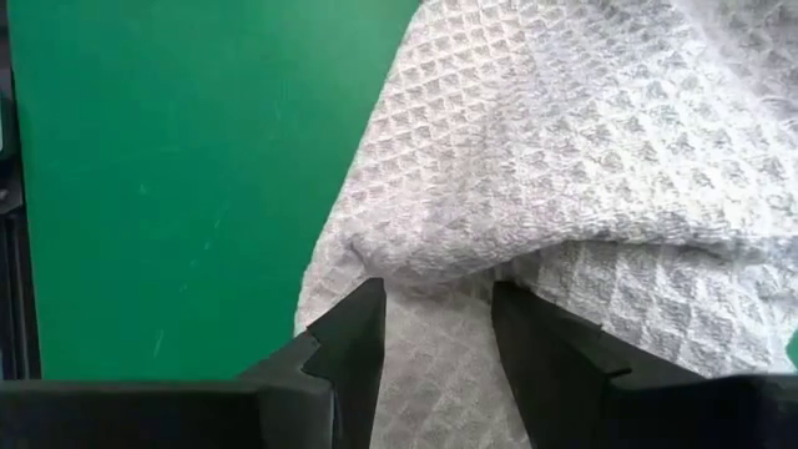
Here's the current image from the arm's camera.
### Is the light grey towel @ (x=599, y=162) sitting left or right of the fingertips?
I'm going with right.

